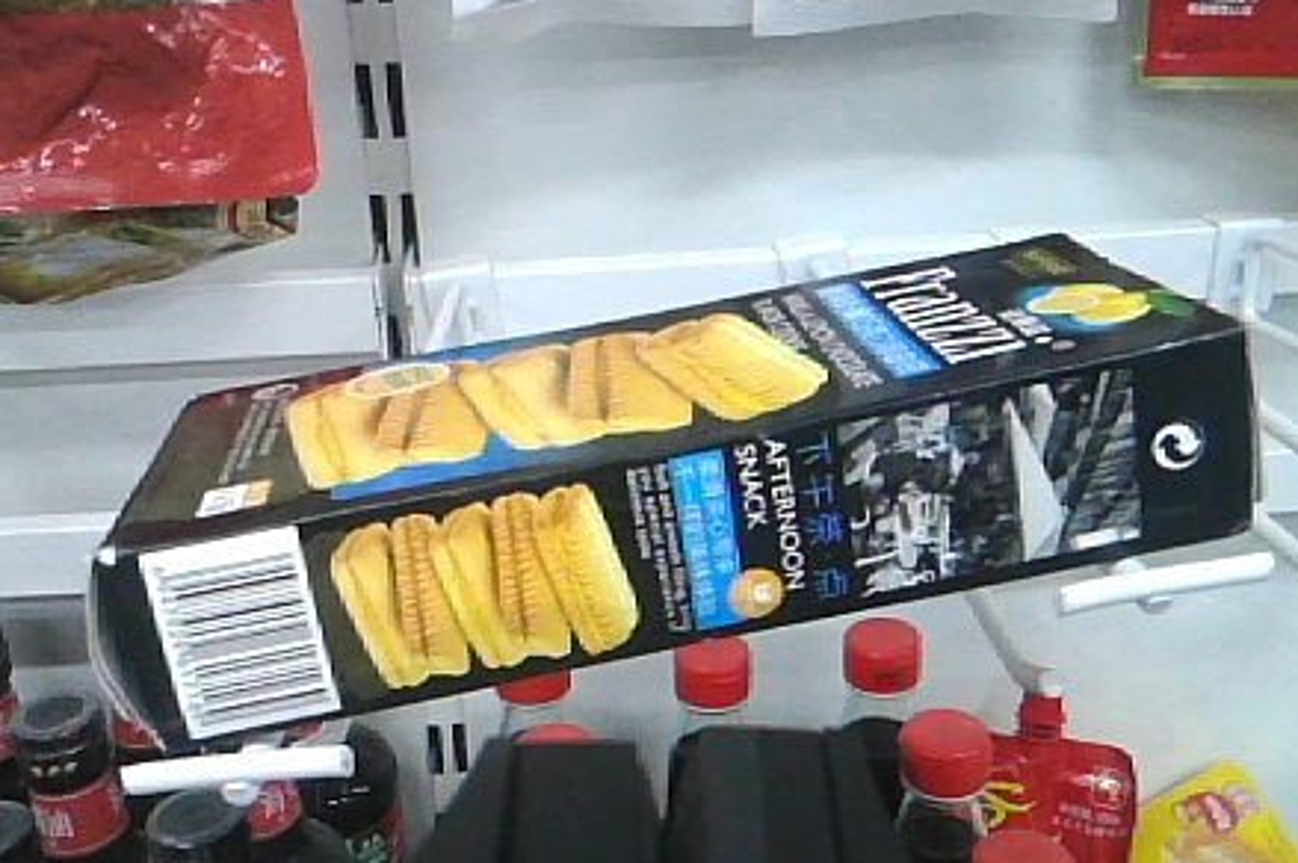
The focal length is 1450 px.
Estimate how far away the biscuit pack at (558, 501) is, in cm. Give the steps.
Actual size ≈ 19.5 cm
Endpoints: (92, 588), (1246, 373)
Size in pixels = √((1246 − 92)² + (588 − 373)²) = 1174 px
Depth = focal length × actual size / size in pixels = 1450 × 19.5 / 1174 = 24.1 cm
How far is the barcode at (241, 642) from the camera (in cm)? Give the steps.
Actual size ≈ 3.3 cm
Endpoints: (216, 542), (263, 725)
Size in pixels = √((263 − 216)² + (725 − 542)²) = 189 px
Depth = focal length × actual size / size in pixels = 1450 × 3.3 / 189 = 25.3 cm
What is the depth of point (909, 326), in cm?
27.5
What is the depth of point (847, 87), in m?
0.56
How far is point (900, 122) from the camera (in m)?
0.56
